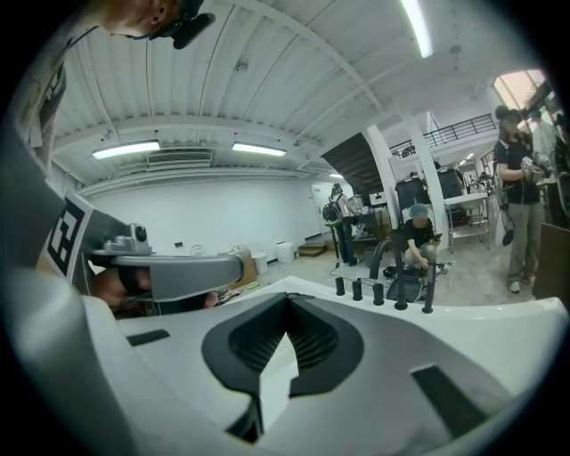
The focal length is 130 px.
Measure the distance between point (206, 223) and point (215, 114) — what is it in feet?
7.622

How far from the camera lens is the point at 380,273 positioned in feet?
5.579

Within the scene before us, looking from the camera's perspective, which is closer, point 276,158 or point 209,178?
point 209,178

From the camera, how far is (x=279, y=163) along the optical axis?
3927 millimetres

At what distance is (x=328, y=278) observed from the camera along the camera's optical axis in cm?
213.5

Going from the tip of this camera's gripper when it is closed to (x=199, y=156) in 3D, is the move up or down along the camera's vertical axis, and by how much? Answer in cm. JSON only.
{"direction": "up", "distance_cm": 148.8}

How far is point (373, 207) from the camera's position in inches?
131.33

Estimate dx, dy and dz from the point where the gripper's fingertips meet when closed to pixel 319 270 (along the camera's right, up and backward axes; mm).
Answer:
(670, -810, -2447)

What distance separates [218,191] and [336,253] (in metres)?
3.269

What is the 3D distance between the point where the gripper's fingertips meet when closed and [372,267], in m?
0.350

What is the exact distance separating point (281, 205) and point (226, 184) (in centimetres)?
176.8

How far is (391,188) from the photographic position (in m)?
2.616

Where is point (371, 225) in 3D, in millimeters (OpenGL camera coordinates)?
(1934, 22, -2729)

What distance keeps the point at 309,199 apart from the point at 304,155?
5.672 ft

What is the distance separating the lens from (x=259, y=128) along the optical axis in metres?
2.142

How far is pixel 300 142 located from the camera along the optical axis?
2530mm

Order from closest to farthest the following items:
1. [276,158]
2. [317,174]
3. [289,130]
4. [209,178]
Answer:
1. [289,130]
2. [209,178]
3. [276,158]
4. [317,174]

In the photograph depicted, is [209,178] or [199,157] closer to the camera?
[199,157]

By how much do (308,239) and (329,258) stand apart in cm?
171.7

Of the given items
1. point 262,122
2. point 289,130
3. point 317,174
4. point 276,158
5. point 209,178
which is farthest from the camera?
point 317,174

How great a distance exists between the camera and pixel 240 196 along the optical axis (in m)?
3.514

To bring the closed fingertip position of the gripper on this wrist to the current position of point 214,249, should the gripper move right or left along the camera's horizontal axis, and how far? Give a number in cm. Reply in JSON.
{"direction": "left", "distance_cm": 171.2}

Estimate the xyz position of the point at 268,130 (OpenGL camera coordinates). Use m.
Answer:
(-0.330, 1.848, -2.250)

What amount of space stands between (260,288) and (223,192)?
8.235 ft

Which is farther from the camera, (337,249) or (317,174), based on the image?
(317,174)

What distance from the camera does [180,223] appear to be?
263.1cm

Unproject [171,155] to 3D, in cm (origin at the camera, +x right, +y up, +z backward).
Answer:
(-216.7, 135.5, -191.6)
